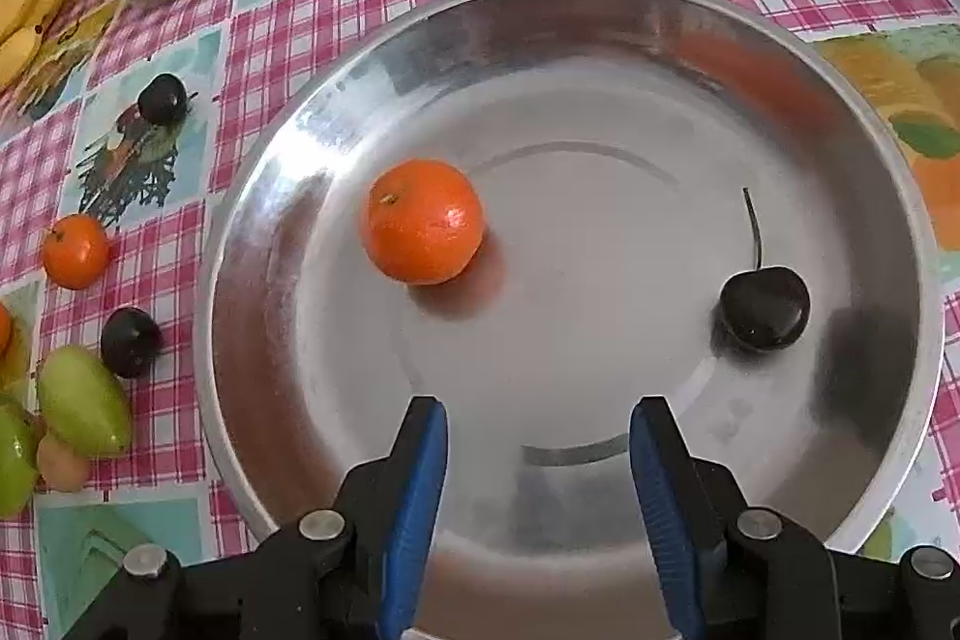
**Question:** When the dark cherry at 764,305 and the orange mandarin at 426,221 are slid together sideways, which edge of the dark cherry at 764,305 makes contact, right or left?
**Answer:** left

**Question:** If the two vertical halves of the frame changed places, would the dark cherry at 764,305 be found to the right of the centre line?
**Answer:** no

